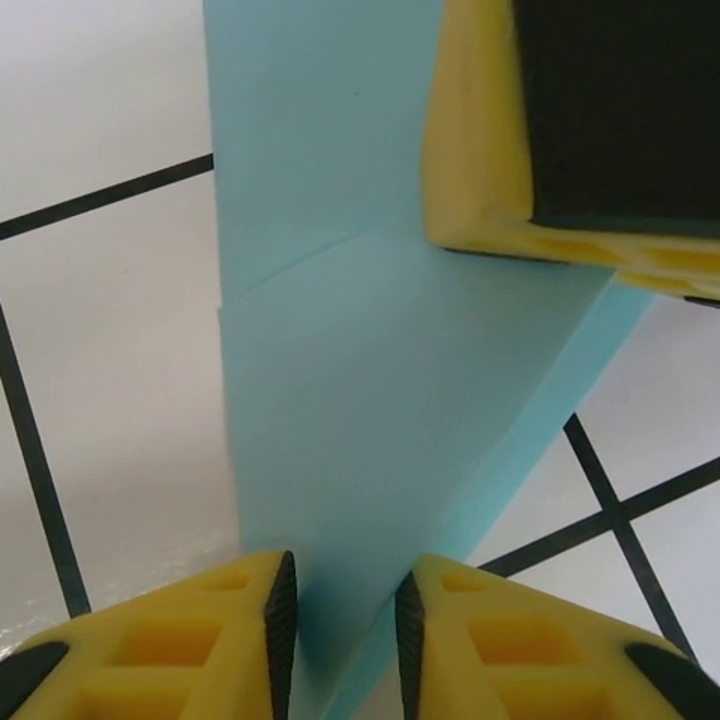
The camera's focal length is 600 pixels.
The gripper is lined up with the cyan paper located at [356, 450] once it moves 0.002 metres to the right and 0.011 metres up.
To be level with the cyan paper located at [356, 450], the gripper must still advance 0.019 metres.
